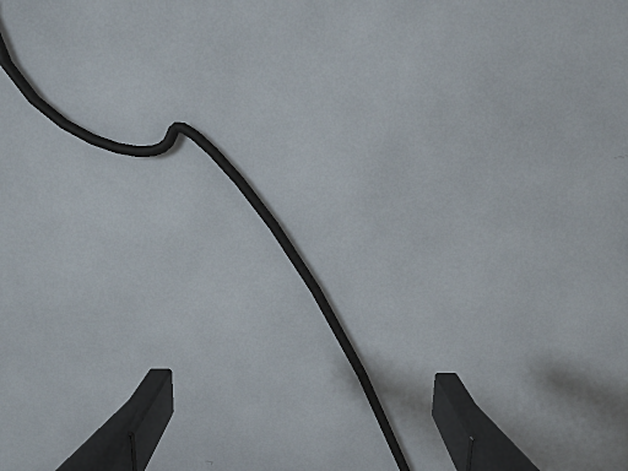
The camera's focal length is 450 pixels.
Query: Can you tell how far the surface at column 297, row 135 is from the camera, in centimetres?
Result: 16.1 centimetres
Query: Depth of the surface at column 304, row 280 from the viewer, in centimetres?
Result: 16.7 centimetres
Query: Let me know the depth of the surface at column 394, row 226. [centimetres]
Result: 16.7 centimetres
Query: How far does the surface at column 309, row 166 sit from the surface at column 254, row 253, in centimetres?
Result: 3.8 centimetres
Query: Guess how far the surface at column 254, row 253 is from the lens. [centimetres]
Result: 17.0 centimetres
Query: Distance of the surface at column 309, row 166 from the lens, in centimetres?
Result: 16.3 centimetres
